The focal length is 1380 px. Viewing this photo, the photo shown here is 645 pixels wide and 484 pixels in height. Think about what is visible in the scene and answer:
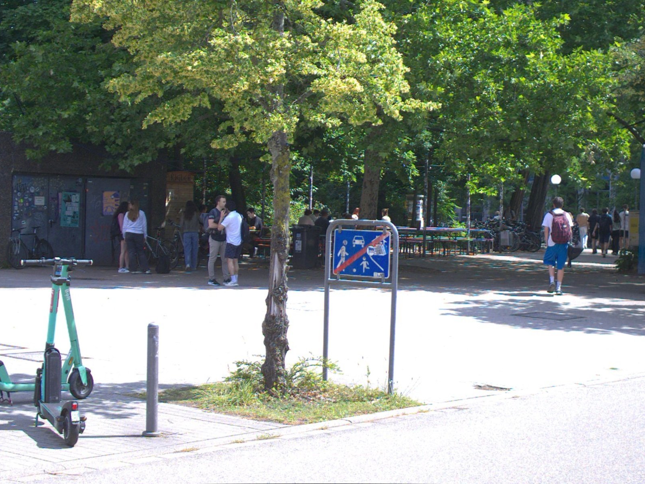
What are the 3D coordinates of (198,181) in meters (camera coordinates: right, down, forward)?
(-3.40, -1.66, 37.92)

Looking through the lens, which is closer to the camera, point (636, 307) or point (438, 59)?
point (636, 307)

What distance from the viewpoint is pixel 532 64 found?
2831 centimetres

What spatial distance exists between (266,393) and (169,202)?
24.8 meters

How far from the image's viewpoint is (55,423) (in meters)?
10.1

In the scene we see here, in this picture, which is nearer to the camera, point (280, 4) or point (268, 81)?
point (268, 81)

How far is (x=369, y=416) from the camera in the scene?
11.6 meters

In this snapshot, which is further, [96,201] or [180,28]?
[96,201]

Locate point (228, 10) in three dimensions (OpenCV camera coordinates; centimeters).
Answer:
(-76, -185, 1108)

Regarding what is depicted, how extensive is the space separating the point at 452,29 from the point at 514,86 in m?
1.65

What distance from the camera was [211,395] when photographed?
12052mm

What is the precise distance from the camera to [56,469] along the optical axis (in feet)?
28.8

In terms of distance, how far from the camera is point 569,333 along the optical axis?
20.1 m

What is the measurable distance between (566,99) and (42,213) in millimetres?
13319

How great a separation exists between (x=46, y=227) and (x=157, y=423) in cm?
2304

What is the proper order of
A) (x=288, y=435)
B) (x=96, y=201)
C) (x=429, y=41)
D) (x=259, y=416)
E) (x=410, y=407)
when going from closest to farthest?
(x=288, y=435) → (x=259, y=416) → (x=410, y=407) → (x=429, y=41) → (x=96, y=201)

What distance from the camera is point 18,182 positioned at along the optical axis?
106 feet

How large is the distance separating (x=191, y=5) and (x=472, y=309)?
12.8 meters

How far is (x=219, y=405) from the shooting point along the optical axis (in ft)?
38.0

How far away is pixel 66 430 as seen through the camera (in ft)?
31.3

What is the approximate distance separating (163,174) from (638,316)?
53.8 ft

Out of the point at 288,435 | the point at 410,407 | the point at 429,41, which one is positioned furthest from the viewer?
the point at 429,41

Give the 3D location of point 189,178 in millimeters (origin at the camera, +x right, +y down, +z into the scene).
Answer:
(-3625, -1707, 37653)
